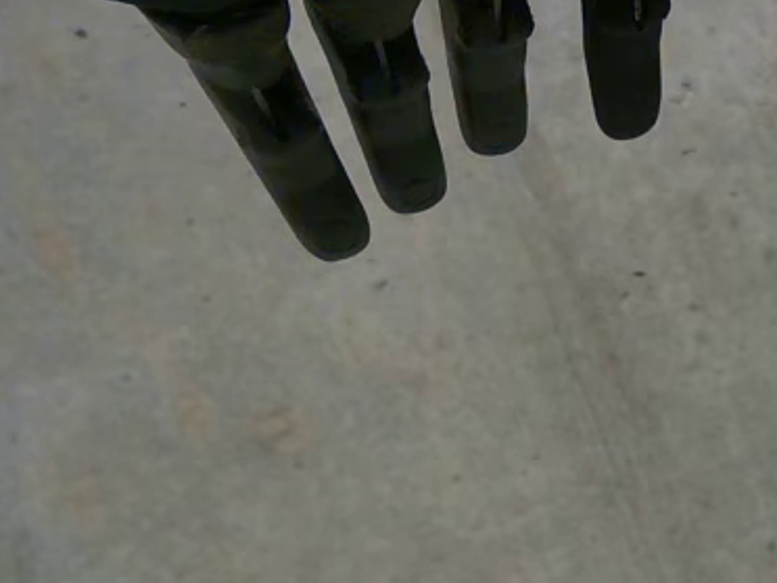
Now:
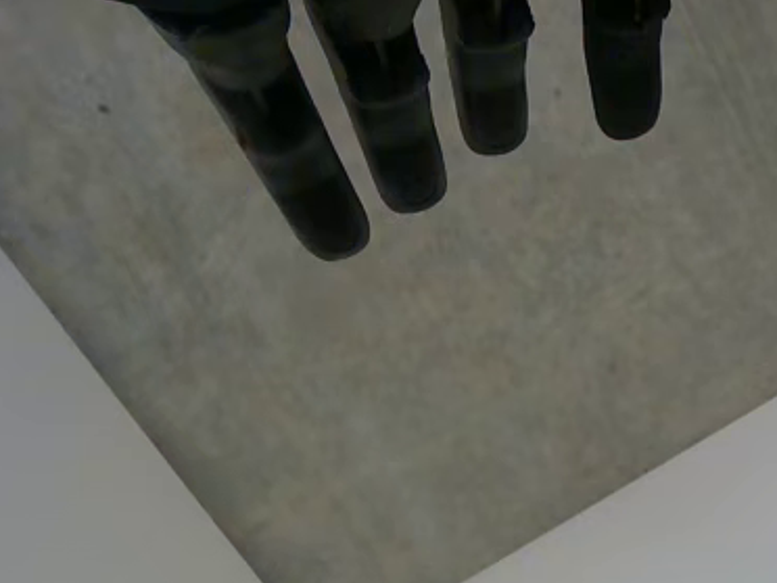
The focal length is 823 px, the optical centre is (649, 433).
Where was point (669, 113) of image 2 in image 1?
[564, 505]
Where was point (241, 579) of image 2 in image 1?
out of view
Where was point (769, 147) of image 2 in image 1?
[660, 545]
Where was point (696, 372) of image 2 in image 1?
out of view
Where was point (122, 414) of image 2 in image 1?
out of view
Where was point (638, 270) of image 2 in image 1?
out of view
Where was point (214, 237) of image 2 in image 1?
out of view
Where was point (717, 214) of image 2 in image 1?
out of view
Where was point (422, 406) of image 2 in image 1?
out of view
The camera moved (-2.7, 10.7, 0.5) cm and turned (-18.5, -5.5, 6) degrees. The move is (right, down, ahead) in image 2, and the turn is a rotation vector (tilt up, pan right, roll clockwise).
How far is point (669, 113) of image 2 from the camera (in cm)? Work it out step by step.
Match in image 1: (564, 505)
Lens distortion: small
With the camera's turn undone = (564, 505) rotated by (18.5, 5.5, -6) degrees = (637, 241)
Disparity in y = 241 - 113 = 128 px
Pixels from centre = 241 - 433 = -192 px
Depth = (focal length × move down - pixels from centre × move ahead) / disparity = (823 × 10.7 - (-192) × 0.5) / 128 = (8806.1 - (-96)) / 128 = 8902.1 / 128 = 69.5 cm
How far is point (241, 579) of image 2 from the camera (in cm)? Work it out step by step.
Match in image 1: out of view, so can't triangulate
Estimated depth ≈ 67.7 cm
